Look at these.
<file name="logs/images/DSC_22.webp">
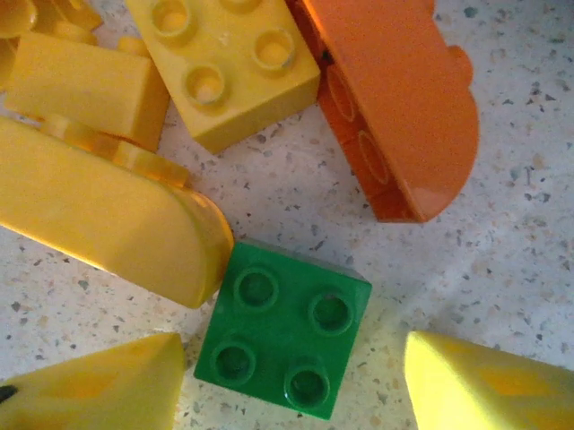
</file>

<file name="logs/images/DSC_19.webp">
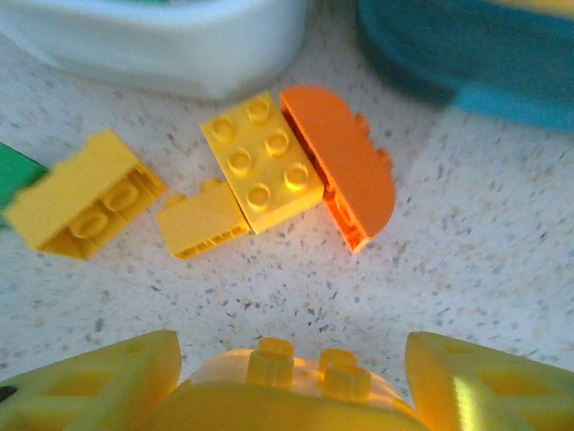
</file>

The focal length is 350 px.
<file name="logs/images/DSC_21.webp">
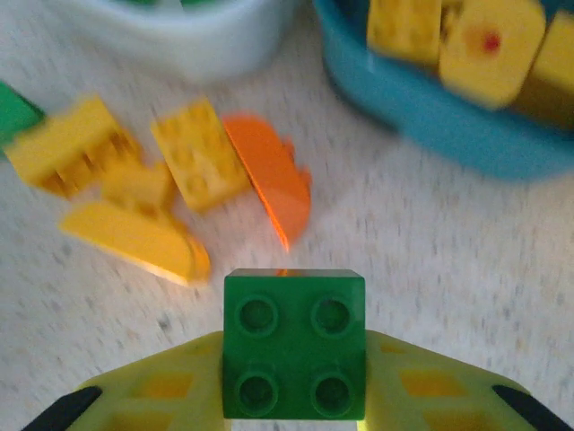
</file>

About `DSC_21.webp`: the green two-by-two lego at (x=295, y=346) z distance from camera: 0.08 m.
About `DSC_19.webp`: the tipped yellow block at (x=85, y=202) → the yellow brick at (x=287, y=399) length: 0.10 m.
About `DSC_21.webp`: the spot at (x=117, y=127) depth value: 0.16 m.
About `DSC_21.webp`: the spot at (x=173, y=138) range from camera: 0.17 m.
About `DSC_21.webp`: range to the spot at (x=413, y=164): 0.18 m.
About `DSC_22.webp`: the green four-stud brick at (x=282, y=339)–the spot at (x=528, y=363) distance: 0.05 m.
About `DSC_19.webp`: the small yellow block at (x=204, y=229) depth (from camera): 0.13 m.
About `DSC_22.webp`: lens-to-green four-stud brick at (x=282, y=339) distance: 0.07 m.
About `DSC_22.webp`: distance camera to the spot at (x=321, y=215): 0.09 m.
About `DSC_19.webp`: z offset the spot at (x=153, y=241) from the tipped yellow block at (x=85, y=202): 0.03 m.
